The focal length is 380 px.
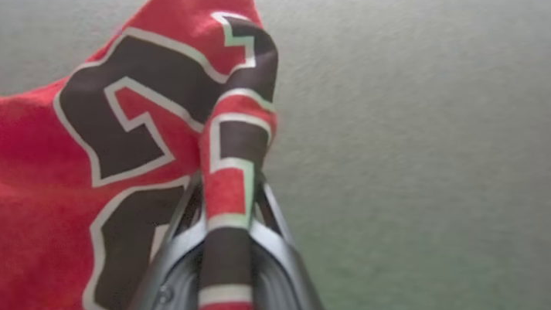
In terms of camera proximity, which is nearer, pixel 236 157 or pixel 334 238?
pixel 236 157

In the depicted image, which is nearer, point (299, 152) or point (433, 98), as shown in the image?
point (299, 152)

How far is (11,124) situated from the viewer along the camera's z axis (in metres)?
0.122

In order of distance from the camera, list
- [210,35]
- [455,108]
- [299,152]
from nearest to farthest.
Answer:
1. [210,35]
2. [299,152]
3. [455,108]

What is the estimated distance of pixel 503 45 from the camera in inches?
10.44

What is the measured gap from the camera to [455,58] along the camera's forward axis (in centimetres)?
24.8

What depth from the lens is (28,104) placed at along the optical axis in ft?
0.403

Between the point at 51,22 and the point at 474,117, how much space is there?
0.261 metres

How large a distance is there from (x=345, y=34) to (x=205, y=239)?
0.686ft

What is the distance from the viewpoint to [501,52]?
0.259 meters

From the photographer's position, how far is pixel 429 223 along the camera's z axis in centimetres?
16.9

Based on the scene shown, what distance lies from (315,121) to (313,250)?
69mm

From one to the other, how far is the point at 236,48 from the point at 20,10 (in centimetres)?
22.1

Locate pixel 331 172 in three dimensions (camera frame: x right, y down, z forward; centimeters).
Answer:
(2.5, 0.8, 17.9)

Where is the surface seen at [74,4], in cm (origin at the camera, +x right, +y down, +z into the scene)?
(-14.1, -10.7, 25.0)

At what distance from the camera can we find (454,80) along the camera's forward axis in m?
0.232

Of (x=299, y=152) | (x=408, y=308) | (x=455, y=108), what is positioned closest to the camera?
(x=408, y=308)

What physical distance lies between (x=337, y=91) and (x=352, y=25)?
7.3cm

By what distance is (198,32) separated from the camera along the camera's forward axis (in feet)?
0.374

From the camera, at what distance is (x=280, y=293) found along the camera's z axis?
0.217 ft

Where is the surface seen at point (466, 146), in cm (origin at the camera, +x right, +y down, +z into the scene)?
(9.2, -0.4, 19.9)

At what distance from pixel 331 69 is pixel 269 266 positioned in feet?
0.566

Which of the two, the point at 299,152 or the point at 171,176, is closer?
the point at 171,176
